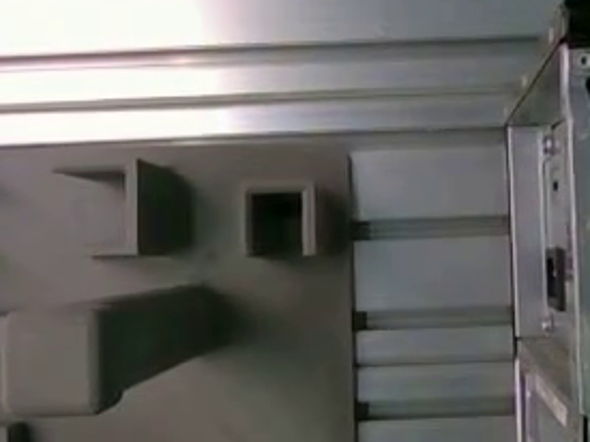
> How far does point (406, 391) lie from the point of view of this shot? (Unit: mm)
Approximately 372 mm.
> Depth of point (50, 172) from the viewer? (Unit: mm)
Approximately 394 mm.
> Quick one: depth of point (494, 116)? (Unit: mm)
Approximately 369 mm.
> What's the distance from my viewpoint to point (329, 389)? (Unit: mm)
Approximately 372 mm.
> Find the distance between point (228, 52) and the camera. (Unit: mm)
Approximately 389 mm.
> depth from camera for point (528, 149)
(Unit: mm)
Approximately 356 mm.
